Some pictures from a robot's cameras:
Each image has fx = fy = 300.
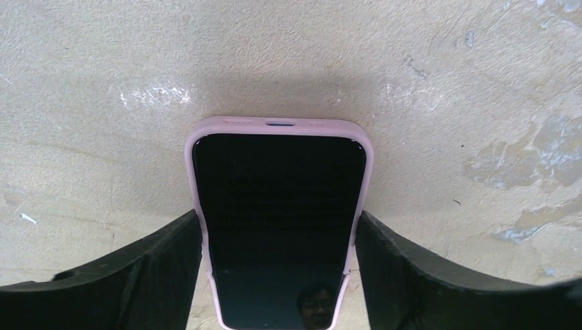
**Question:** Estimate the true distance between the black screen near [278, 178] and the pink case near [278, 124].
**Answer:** Approx. 0.023 meters.

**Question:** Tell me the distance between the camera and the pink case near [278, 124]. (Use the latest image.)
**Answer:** Approx. 0.114 meters.

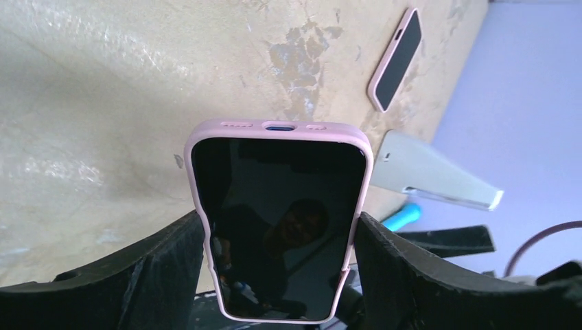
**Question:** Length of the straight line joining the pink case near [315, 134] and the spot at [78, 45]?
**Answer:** Approx. 0.163 meters.

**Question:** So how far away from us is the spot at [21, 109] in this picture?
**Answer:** Approx. 0.165 meters.

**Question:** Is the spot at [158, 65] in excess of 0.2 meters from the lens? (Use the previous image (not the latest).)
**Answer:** No.

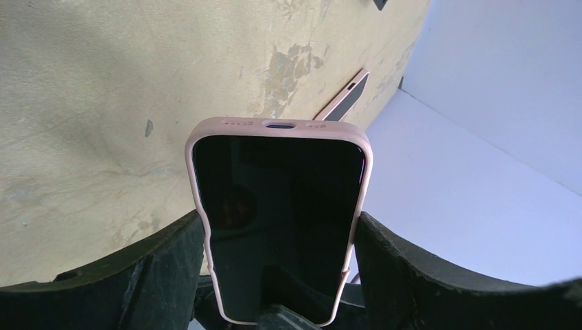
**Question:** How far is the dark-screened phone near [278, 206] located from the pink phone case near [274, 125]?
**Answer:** Approx. 0.037 meters.

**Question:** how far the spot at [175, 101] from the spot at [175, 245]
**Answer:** Approx. 0.139 meters.

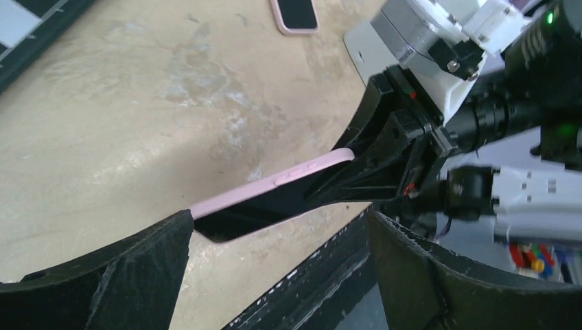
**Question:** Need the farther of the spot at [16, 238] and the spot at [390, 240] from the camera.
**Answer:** The spot at [16, 238].

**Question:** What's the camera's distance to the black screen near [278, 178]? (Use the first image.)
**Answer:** Approx. 0.121 meters.

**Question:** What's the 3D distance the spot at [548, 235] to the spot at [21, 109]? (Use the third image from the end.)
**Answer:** Approx. 0.853 meters.

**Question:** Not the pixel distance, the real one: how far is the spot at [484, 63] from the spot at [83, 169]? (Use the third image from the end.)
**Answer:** Approx. 0.886 meters.

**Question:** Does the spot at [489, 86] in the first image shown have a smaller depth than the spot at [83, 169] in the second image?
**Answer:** Yes.

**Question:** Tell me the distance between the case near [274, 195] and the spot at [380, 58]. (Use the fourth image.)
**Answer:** Approx. 0.356 meters.

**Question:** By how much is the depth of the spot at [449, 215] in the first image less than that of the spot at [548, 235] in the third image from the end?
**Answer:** 0.475 meters.

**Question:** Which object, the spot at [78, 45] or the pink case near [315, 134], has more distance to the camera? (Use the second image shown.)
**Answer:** The spot at [78, 45].

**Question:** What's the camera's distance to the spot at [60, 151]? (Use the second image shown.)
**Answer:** Approx. 0.185 meters.

